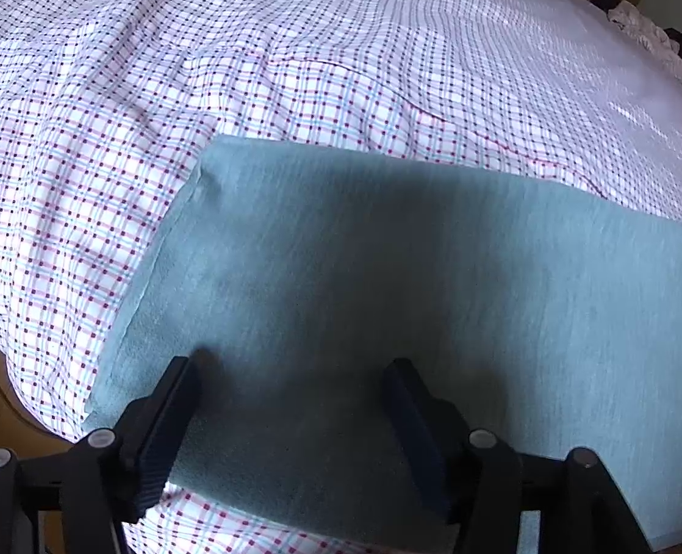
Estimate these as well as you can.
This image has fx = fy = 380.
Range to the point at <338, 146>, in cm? 16 centimeters or so.
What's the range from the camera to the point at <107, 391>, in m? Roughly 0.11 meters from the viewpoint.
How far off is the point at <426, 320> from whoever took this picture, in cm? Roughly 13 centimeters.
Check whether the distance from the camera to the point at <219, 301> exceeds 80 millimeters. Yes.
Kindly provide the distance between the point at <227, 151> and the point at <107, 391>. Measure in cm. Best guess: 11 centimeters.
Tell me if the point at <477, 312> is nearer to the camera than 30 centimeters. Yes.
